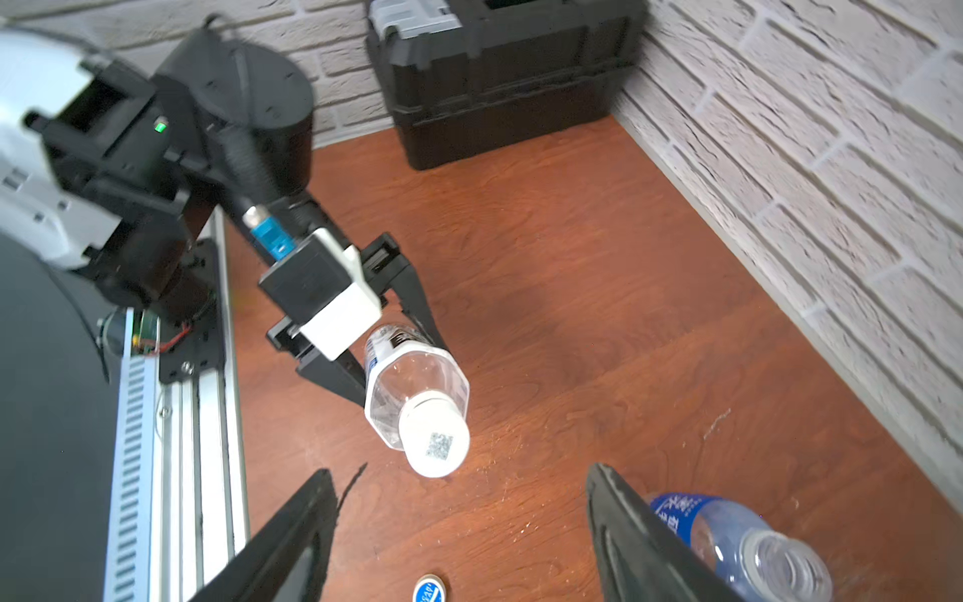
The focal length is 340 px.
To grasp the small white cap at (436,443), the jaws have to slide left.
In the pointing direction, the distance still to close between the jaws and the small white cap at (436,443) is 0.043 meters.
The end effector points straight at the blue-labelled bottle at (730,536) after shifting 0.159 meters to the right and 0.123 meters down.
The axial distance from the jaws to the blue-labelled bottle at (730,536) is 0.060 meters.
